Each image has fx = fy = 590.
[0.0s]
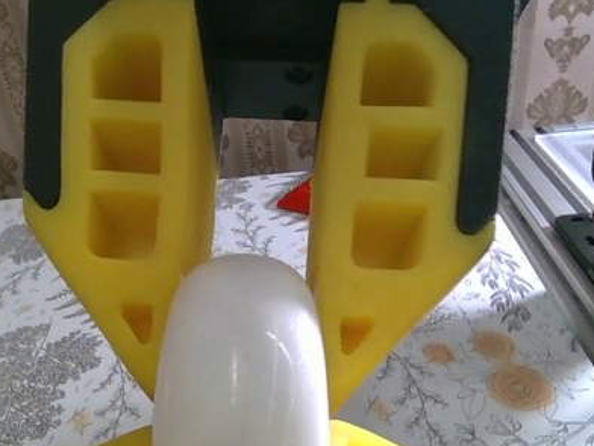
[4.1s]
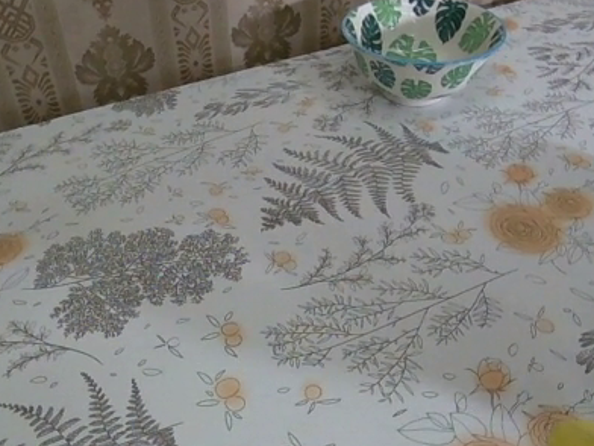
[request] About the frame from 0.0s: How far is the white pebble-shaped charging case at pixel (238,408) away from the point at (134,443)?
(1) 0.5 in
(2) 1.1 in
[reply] (2) 1.1 in
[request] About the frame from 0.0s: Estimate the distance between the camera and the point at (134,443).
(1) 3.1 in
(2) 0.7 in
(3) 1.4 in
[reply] (1) 3.1 in
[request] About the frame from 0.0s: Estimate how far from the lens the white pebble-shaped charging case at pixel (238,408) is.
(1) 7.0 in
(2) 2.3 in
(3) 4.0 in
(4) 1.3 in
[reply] (2) 2.3 in
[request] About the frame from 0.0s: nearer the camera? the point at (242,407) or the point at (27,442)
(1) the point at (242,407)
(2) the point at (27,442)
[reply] (1) the point at (242,407)
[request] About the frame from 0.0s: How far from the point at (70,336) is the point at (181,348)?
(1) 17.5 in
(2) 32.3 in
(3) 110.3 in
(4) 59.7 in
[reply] (1) 17.5 in
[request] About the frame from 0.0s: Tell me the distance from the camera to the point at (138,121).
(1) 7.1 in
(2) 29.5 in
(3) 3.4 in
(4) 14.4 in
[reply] (3) 3.4 in
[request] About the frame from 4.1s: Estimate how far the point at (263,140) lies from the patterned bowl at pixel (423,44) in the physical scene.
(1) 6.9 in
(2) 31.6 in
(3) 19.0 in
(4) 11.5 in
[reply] (1) 6.9 in
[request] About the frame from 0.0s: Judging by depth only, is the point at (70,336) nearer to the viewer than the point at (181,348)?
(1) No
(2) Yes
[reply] (1) No
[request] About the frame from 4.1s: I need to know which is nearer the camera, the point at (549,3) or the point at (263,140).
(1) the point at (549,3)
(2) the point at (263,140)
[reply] (2) the point at (263,140)
